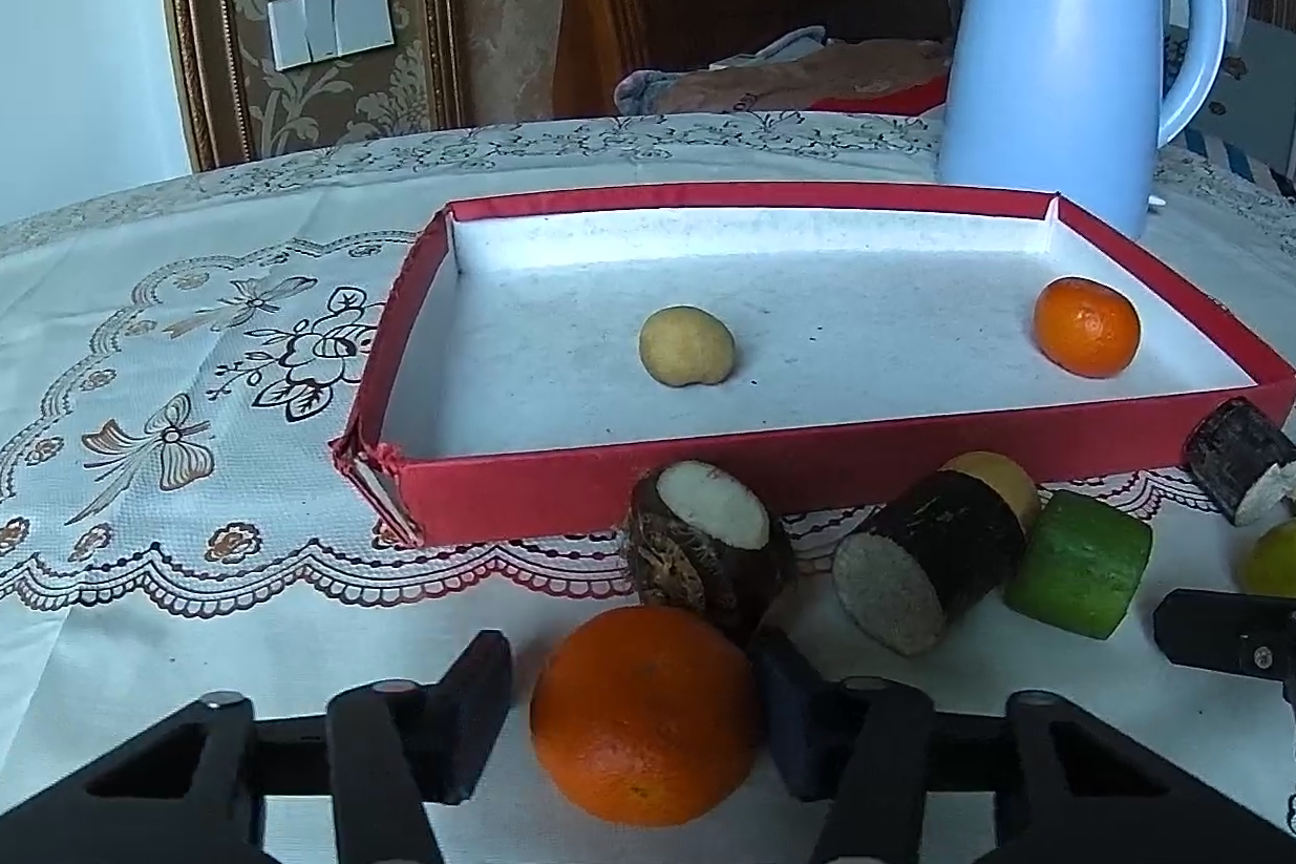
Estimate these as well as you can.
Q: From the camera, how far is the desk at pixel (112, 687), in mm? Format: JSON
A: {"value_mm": 162}
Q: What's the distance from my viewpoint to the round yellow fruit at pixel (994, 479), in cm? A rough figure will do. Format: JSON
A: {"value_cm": 18}
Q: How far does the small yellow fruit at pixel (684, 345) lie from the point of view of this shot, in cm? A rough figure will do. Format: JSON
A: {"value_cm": 25}
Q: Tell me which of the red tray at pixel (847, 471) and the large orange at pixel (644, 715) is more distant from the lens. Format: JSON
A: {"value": "red tray"}
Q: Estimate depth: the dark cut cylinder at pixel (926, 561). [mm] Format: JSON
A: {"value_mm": 158}
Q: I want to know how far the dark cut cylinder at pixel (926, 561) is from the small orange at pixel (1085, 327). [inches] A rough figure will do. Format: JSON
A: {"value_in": 6}
